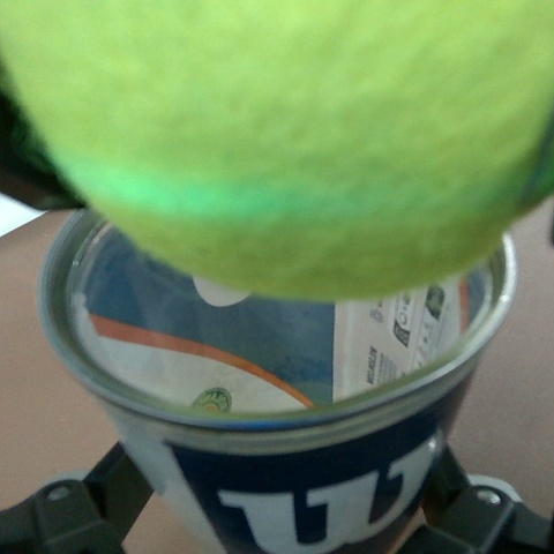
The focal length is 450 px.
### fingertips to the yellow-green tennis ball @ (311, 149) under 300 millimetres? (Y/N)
Y

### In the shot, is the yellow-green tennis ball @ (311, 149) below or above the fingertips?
above

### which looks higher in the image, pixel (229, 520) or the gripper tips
the gripper tips

